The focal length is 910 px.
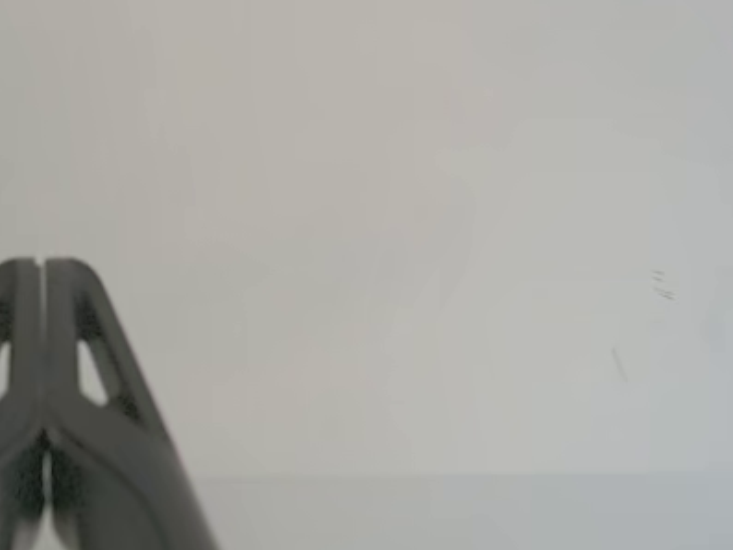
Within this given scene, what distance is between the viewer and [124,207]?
25.48 inches

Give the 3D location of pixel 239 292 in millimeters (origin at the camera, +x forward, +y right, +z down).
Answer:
(712, -94, 15)

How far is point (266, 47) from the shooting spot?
23.17 inches

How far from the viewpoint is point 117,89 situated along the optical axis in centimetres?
58.8

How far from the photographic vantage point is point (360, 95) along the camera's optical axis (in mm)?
620

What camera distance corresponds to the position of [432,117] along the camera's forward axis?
637 millimetres

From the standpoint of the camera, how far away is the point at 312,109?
24.50 inches

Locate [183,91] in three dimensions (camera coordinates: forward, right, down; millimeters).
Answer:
(597, -115, -121)

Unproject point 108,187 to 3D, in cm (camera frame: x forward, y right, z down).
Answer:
(63.3, -17.7, -5.9)

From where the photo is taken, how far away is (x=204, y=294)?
2.319 feet

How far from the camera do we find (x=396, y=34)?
59.6cm

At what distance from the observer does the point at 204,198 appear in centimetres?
65.3
